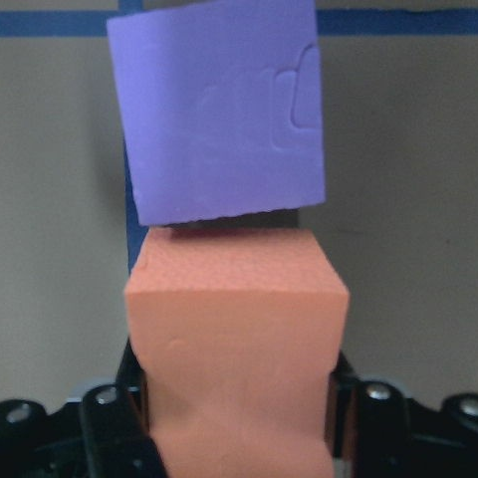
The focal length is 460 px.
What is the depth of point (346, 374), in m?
0.12
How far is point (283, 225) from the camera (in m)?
0.20
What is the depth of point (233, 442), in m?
0.13
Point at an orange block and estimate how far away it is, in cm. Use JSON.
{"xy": [239, 318], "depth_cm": 11.8}
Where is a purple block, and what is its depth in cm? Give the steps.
Location: (217, 111)
Endpoints: (122, 121), (321, 96)
Apparent size = √((321 − 122)² + (121 − 96)²) = 201 px
Physical size ≈ 5.5 cm
Distance from the camera = focal length × physical size / apparent size = 460 × 5.5 / 201 = 12.6 cm
